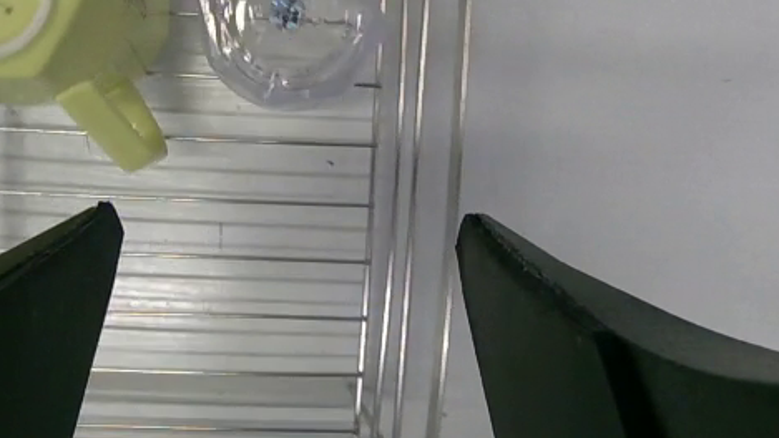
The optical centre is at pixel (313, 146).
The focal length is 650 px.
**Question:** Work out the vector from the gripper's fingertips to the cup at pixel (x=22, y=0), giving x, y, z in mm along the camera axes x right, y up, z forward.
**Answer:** (-83, 62, 49)

